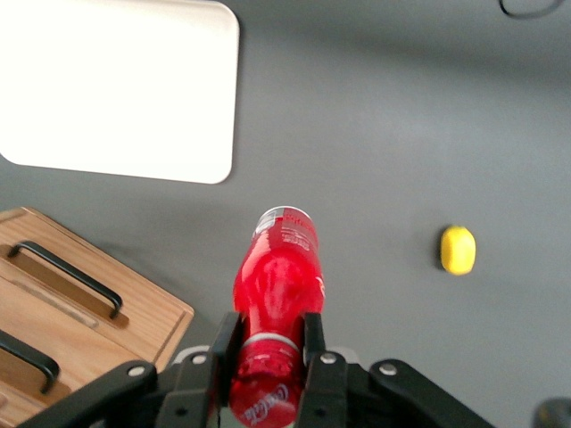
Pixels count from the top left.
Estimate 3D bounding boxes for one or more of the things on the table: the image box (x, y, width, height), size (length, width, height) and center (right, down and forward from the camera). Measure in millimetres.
1. yellow plastic capsule: [441, 226, 35, 50], [79, 43, 45], [286, 61, 569] mm

